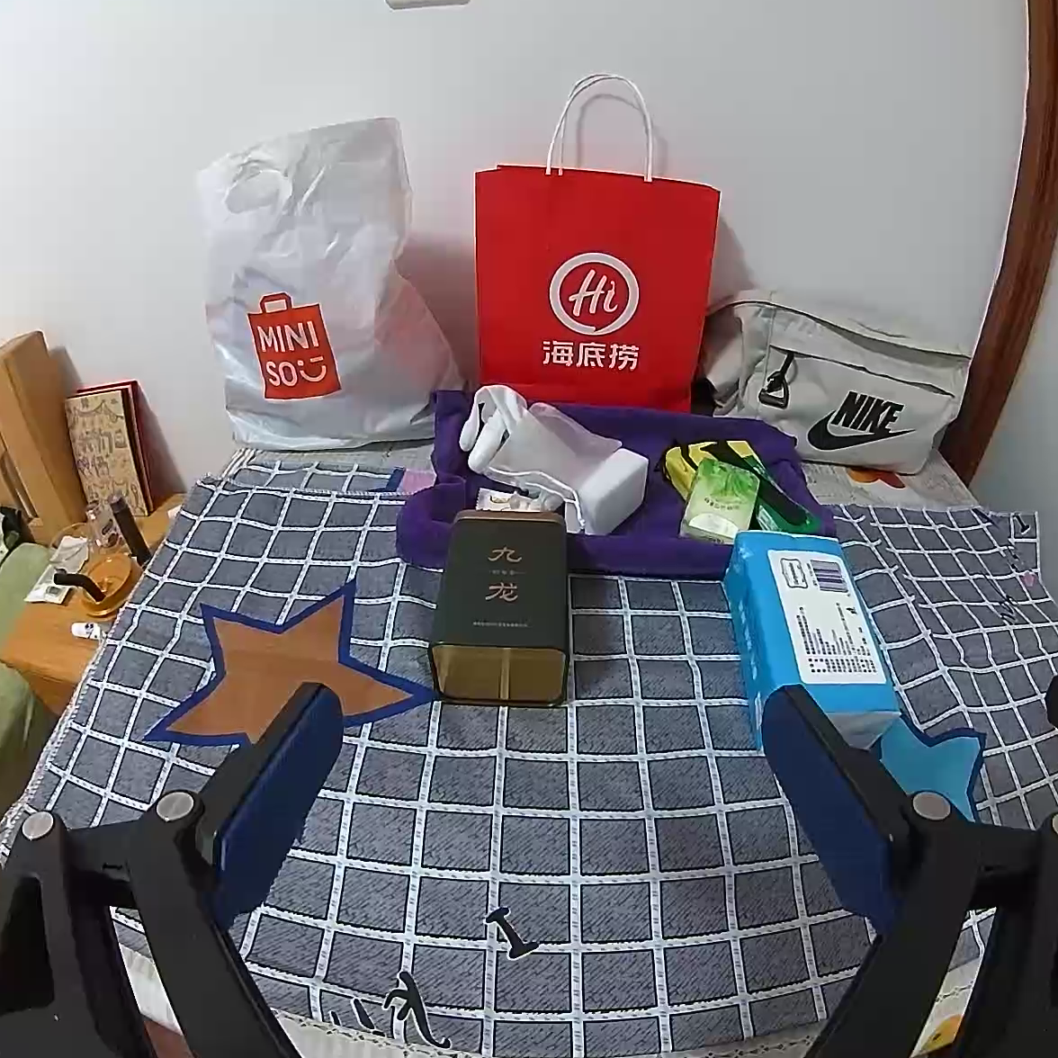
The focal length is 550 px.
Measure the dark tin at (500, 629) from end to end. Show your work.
Physical size: about 13.4 cm
Edges: (500, 509), (500, 705)
Size in the image = 705 - 509 = 196 px
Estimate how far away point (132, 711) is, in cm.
28.8
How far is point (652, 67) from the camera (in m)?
0.427
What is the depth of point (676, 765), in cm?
31.1
